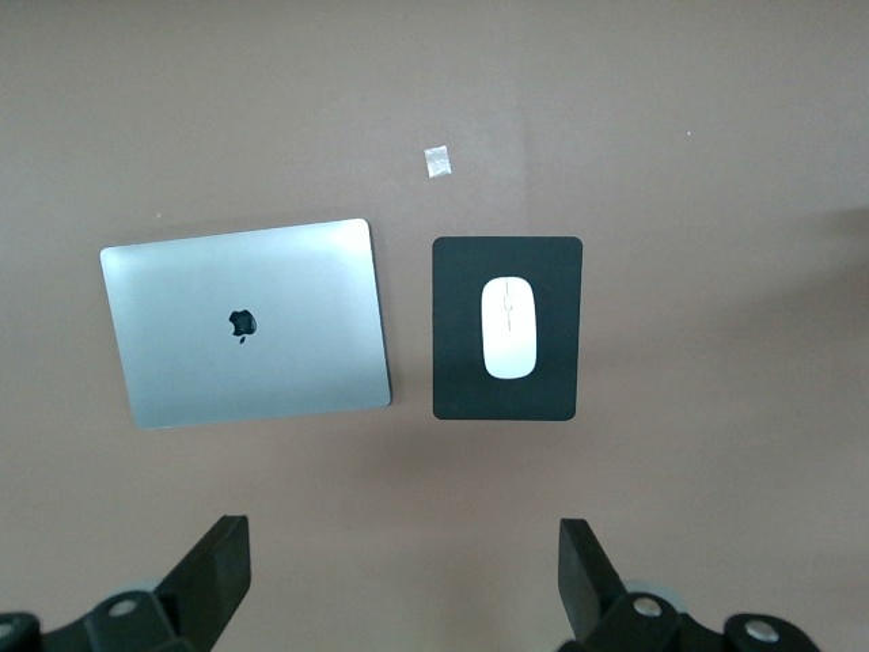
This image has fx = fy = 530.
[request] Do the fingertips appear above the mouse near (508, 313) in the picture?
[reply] No.
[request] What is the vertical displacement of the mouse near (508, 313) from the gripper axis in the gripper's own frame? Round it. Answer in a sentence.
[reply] It's 0.05 metres up.
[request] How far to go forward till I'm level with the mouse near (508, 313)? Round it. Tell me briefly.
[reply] About 0.43 metres along the axis.
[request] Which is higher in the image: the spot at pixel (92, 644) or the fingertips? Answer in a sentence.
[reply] In the image, the fingertips appear higher than the spot at pixel (92, 644).
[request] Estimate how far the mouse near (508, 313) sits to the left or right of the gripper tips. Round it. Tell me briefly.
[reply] Best guess: 0.09 metres right.
